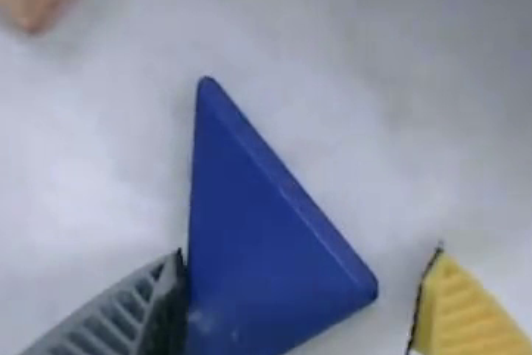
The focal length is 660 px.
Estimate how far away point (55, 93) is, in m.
0.120
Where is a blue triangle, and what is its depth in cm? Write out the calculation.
Position in the image: (274, 276)
Endpoints: (189, 244), (356, 253)
Apparent size = √((356 - 189)² + (253 - 244)²) = 167 px
Real size ≈ 2.9 cm
Distance from the camera = focal length × real size / apparent size = 660 × 2.9 / 167 = 11.5 cm
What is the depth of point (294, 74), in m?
0.114
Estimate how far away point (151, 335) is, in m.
0.102
